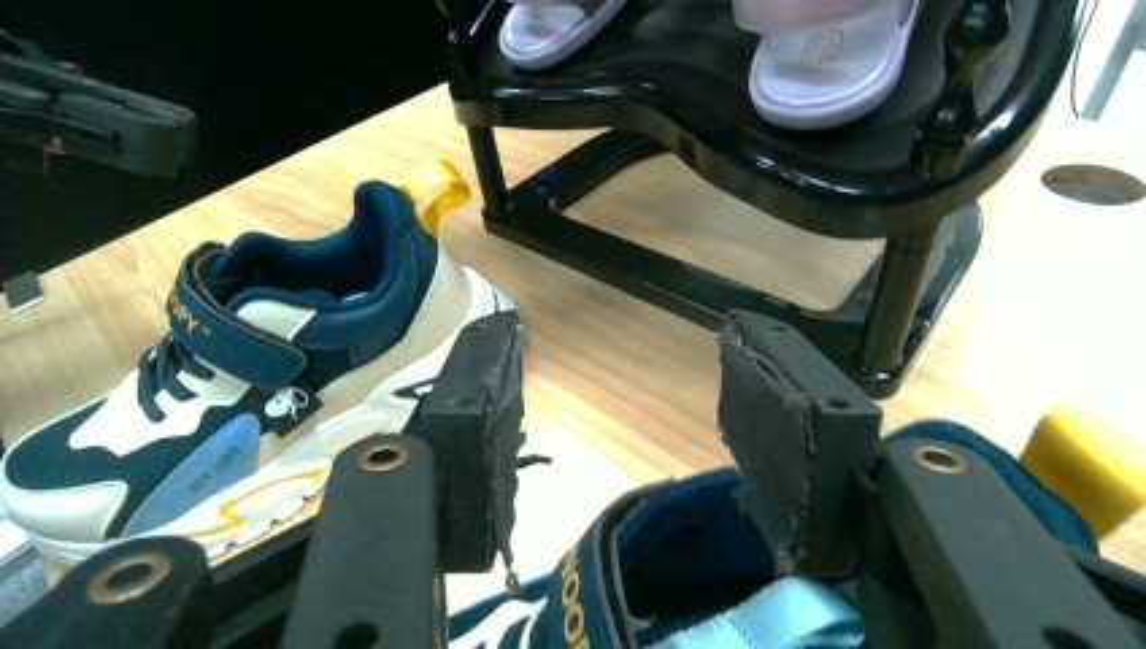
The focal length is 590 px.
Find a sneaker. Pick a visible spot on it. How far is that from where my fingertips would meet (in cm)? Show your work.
Where the fingertips would meet: pixel (617, 368), depth ~ 11.2 cm
Sneaker: pixel (301, 355), depth ~ 22.1 cm
Ahead = object depth - fingertip depth = 22.1 - 11.2 = 10.9 cm
Right of the fingertips ~ -11.1 cm
Down from the fingertips ~ 0.3 cm
Total distance = sqrt(ahead**2 + right**2 + down**2) = sqrt(10.9**2 + (-11.1)**2 + 0.3**2) = 15.6 cm
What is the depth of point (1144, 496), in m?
0.099
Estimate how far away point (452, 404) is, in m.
0.076
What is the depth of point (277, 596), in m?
0.063
